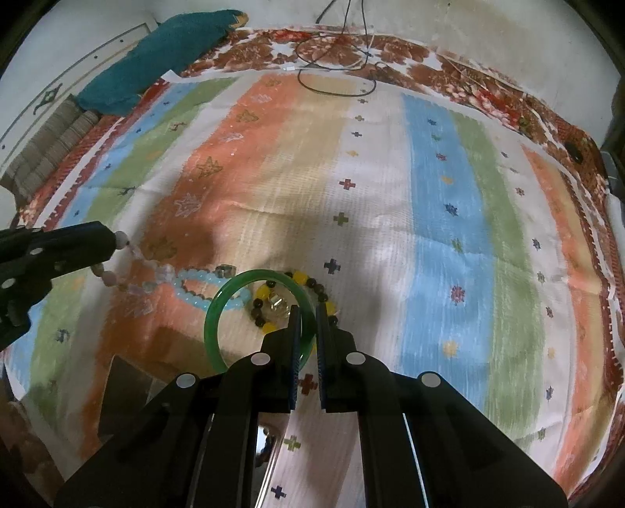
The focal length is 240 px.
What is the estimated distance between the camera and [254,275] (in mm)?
142

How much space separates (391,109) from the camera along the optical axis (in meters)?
0.381

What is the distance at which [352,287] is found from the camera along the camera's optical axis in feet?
0.747

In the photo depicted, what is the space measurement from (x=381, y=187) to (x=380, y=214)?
0.044m

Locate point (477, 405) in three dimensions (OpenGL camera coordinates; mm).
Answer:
(170, -153, -166)

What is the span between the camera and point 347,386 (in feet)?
0.232

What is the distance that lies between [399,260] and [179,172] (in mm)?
313

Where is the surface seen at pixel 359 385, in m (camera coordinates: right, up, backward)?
(0.016, -0.043, -0.071)

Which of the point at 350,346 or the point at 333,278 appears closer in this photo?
the point at 350,346

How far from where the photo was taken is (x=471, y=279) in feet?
0.749

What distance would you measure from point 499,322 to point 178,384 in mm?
299

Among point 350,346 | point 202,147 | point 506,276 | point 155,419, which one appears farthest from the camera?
point 202,147

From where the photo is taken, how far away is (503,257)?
0.243 metres

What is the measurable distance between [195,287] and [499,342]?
0.336 metres

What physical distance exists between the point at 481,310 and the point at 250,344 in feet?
0.800

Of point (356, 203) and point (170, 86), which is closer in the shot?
point (356, 203)

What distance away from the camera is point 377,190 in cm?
28.3

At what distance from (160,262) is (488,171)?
51.1 cm

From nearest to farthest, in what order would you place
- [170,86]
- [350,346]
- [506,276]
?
[350,346] < [506,276] < [170,86]

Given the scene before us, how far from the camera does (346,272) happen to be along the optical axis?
234 millimetres

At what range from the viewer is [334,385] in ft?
0.233

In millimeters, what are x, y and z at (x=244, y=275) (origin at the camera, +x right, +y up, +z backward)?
(-41, -12, -142)

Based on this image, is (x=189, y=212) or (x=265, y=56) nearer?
(x=189, y=212)
